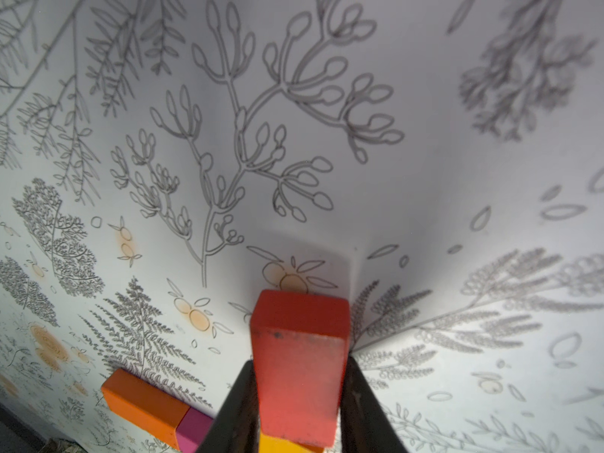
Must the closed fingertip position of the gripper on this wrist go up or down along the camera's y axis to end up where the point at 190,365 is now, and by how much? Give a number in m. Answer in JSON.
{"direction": "down", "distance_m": 0.020}

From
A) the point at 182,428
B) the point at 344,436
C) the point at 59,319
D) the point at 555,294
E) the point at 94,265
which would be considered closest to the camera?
the point at 555,294

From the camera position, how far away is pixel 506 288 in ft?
0.215

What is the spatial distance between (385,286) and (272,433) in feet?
0.237

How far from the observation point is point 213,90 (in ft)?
0.223

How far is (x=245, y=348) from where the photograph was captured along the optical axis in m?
0.114

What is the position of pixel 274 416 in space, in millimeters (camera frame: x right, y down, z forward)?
(-10, 65, 93)

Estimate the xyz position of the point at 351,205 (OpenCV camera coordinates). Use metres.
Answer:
(0.013, -0.005, 0.069)

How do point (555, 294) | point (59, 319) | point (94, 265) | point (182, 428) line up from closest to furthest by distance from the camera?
point (555, 294) → point (94, 265) → point (182, 428) → point (59, 319)

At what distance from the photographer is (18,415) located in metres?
0.402

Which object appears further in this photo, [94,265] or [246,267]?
[94,265]

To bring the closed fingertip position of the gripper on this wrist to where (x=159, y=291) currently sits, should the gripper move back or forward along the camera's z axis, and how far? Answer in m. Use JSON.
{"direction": "forward", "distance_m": 0.022}

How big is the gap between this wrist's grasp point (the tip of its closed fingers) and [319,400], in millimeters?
13

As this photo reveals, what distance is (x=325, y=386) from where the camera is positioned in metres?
0.082

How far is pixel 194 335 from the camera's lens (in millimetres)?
123

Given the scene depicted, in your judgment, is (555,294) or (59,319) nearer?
(555,294)

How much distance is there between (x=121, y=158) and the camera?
89mm

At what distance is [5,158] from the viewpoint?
0.368ft

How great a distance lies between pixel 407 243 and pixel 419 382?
0.171ft

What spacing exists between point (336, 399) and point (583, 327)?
0.068 m

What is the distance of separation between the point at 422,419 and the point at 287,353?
61mm

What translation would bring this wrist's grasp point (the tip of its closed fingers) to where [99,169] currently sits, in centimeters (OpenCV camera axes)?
(-7.6, -7.2, 0.1)

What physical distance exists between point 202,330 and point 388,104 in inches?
4.56

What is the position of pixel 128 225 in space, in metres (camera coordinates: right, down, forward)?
(-0.072, 0.000, 0.104)

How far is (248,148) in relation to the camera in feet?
0.236

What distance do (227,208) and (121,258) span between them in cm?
7.0

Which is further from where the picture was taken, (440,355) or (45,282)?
(45,282)
